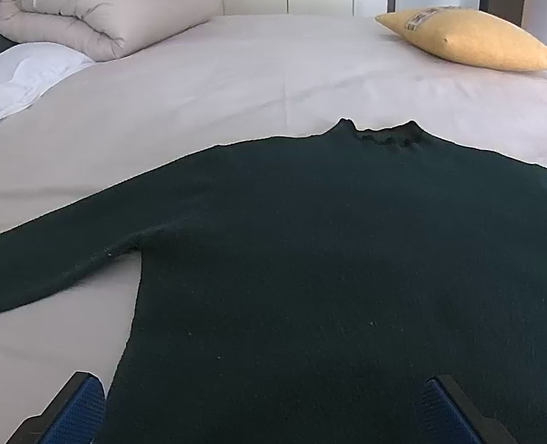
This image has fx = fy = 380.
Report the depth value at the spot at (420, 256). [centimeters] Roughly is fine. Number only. 36
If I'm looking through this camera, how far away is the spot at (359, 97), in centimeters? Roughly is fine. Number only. 74
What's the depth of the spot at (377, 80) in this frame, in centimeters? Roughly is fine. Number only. 83
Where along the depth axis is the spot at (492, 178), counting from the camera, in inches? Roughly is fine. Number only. 19
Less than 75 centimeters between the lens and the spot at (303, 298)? Yes
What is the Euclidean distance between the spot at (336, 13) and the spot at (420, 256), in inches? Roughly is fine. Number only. 98
